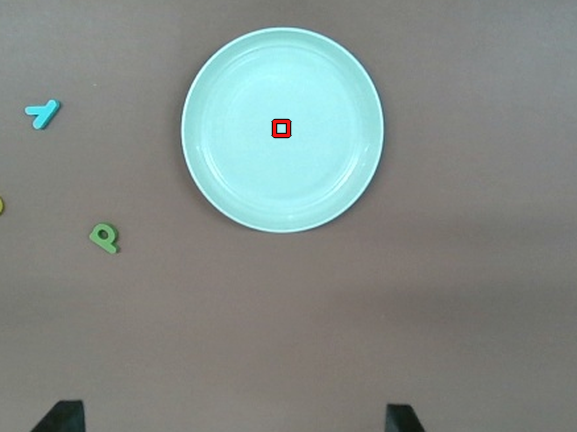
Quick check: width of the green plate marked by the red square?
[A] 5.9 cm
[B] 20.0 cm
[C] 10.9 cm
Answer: [B] 20.0 cm
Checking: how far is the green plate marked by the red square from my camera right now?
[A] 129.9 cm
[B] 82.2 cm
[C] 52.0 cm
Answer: [C] 52.0 cm
